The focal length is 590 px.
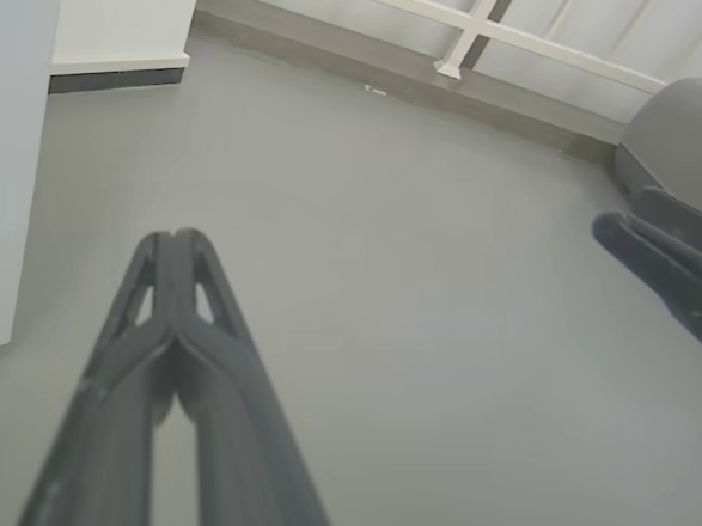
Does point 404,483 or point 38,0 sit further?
point 404,483

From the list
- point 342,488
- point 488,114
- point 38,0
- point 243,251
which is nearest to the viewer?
point 38,0

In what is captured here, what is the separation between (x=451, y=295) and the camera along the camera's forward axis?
111.5 cm

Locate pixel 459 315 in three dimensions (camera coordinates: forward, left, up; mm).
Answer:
(1083, -173, -86)

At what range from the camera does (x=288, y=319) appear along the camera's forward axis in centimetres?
89.2

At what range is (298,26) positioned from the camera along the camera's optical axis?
180.3 centimetres

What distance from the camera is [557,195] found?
1615 millimetres

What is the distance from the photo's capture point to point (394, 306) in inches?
40.23

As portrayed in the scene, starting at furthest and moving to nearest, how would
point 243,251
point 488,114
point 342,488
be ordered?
1. point 488,114
2. point 243,251
3. point 342,488

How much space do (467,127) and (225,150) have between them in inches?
32.65

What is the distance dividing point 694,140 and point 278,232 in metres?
1.12

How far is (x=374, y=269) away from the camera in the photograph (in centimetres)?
107.6

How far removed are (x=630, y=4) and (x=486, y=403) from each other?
1.34 metres

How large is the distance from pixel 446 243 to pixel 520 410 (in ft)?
1.23

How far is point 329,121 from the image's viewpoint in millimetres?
1458

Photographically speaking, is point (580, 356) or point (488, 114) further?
point (488, 114)

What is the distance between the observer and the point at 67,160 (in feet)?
3.05

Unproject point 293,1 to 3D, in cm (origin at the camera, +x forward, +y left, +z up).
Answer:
(186.9, 17.5, 84.6)

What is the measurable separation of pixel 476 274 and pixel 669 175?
74.4 cm

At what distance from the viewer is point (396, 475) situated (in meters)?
0.78

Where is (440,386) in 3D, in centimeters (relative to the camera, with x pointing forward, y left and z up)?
(93.2, -12.1, -17.8)

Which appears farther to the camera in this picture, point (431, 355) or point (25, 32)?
point (431, 355)

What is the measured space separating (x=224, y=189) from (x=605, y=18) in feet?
4.26
